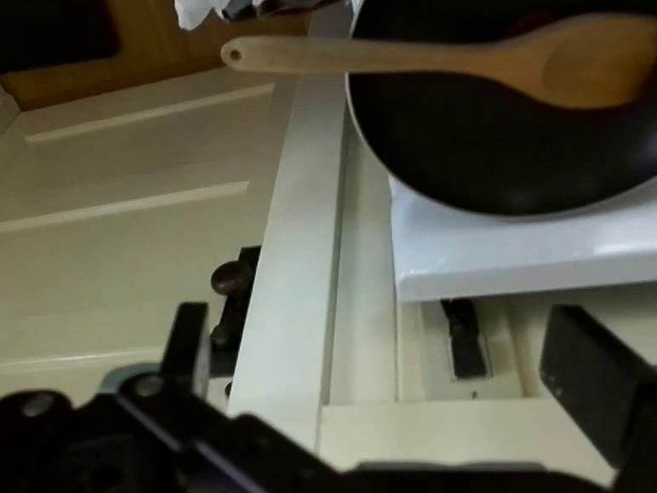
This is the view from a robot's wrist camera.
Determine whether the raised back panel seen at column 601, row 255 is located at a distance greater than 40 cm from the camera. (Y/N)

Y

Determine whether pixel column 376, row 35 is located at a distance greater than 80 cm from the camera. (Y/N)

N

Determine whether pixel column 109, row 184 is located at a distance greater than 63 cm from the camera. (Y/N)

Y

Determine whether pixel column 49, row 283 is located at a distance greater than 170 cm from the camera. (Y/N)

N

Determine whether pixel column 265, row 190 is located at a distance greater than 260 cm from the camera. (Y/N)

N

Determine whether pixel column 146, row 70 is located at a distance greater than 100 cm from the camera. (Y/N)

Y

